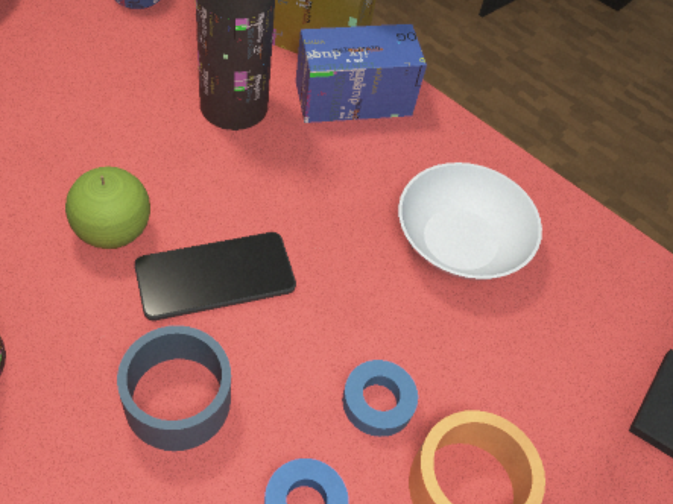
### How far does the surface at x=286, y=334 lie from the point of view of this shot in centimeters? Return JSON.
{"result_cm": 70.5}

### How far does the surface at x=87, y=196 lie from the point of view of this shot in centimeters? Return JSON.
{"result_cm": 68.0}

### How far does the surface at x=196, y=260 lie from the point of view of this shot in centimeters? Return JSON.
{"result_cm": 72.8}

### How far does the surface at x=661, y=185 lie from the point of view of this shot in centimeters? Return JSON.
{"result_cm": 192.3}

